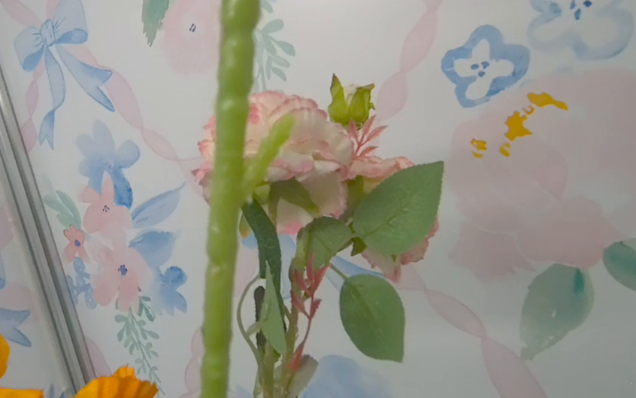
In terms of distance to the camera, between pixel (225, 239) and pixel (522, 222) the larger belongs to pixel (522, 222).
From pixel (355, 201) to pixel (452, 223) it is 24.6cm.
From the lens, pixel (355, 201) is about 27.8cm away.
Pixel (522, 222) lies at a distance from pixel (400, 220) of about 25.2cm.
